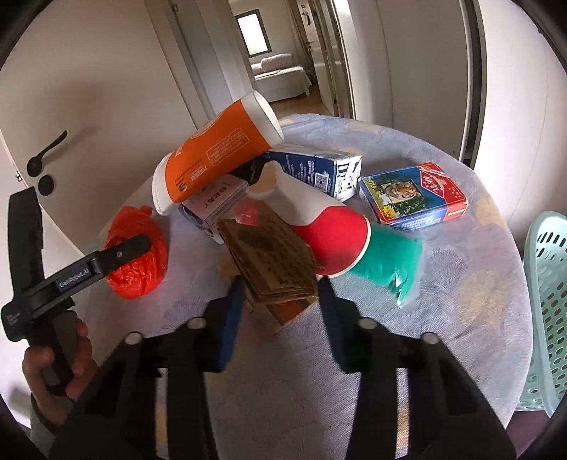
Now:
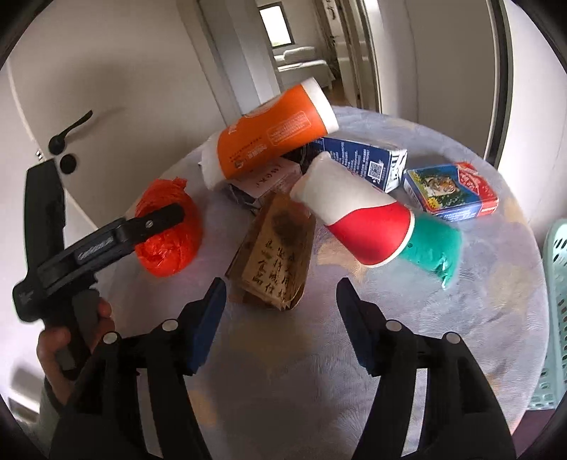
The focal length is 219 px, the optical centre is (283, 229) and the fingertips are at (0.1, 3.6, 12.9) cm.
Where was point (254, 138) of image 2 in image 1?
[196, 160]
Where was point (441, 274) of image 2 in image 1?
[394, 290]
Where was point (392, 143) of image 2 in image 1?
[348, 150]
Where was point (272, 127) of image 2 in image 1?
[211, 147]
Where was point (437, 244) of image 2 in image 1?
[388, 258]
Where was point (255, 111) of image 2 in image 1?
[198, 133]
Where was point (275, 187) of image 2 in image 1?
[222, 207]
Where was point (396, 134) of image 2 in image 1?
[357, 139]
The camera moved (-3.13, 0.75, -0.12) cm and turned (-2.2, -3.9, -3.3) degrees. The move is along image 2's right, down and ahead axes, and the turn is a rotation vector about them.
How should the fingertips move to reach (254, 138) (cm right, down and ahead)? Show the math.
Match in image 1: (196, 160)
Lens distortion: too large to triangulate
Depth by eye ≈ 15.7 cm
Right of the camera ≈ -2.2 cm
Down from the camera ≈ -7.0 cm
From the fingertips = (right, down, depth) - fingertips = (-2.2, -7.0, 15.7) - (0.1, 3.6, 12.9) = (-2.3, -10.6, 2.8) cm
Would closing now pinch that exact spot? no
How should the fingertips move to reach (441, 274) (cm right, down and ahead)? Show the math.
Match in image 1: (394, 290)
Lens distortion: too large to triangulate
Depth by eye ≈ 11.8 cm
Right of the camera ≈ 10.7 cm
Down from the camera ≈ 3.0 cm
From the fingertips = (right, down, depth) - fingertips = (10.7, 3.0, 11.8) - (0.1, 3.6, 12.9) = (10.6, -0.6, -1.1) cm
Would closing now pinch that exact spot? no
